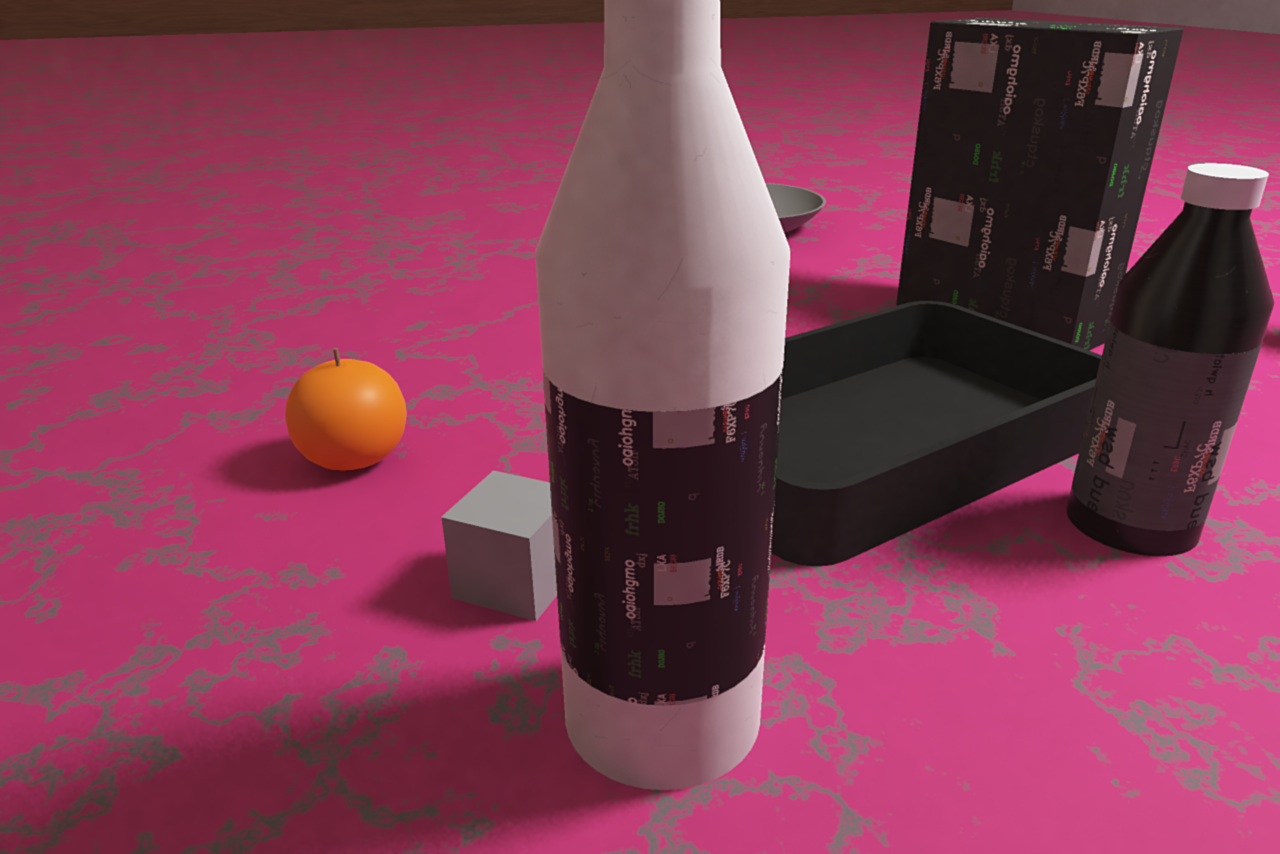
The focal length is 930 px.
farther from lens, the surface at (922, 344) or the bottle located at (1175, 371) - the surface at (922, 344)
farther from lens, the box located at (1033, 168) or the cube located at (502, 546) - the box
farther from lens, the tray located at (908, 406) or the surface at (733, 240) - the tray located at (908, 406)
